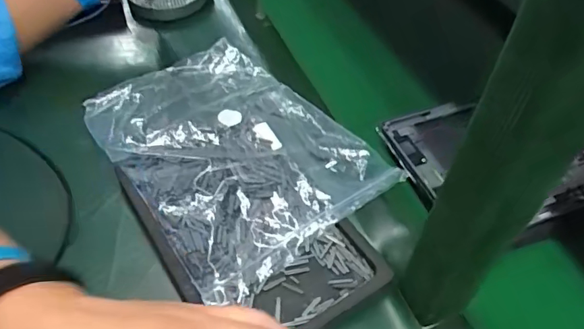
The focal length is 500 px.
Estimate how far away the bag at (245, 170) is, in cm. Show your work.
Opposite edges: (129, 78), (281, 271)
Actual size ≈ 24.9 cm
Size in the image = √((281 - 129)² + (271 - 78)²) = 246 px
Distance = focal length × actual size / size in the image = 500 × 24.9 / 246 = 50.6 cm
